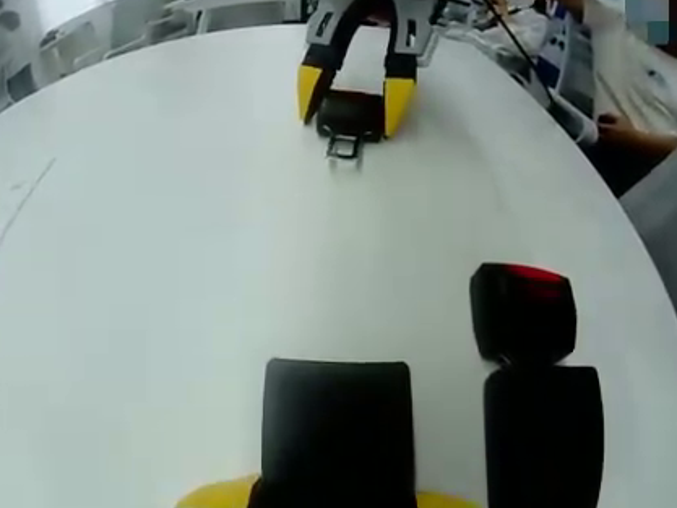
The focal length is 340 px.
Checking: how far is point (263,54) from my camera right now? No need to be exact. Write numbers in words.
forty-two centimetres
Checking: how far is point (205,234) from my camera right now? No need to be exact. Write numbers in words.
nineteen centimetres
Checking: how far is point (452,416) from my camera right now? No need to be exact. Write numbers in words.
thirteen centimetres
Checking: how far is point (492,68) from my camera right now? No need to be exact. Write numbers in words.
forty-nine centimetres
